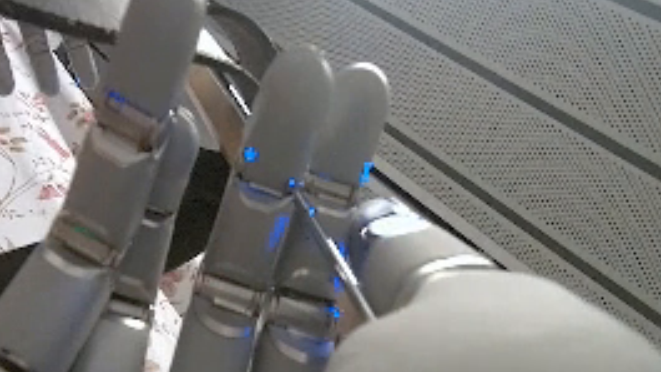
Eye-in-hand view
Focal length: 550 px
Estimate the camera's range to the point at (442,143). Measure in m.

Approx. 1.39 metres

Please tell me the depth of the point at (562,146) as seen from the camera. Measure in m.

Approx. 1.25 metres

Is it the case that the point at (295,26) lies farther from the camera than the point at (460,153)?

Yes

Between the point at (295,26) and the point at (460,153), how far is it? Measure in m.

Approx. 0.58 metres

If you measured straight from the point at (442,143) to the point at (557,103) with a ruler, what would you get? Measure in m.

Approx. 0.24 metres

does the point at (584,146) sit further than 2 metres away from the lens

No

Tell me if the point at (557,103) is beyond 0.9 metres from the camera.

Yes

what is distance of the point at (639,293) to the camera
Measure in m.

Approx. 1.17 metres

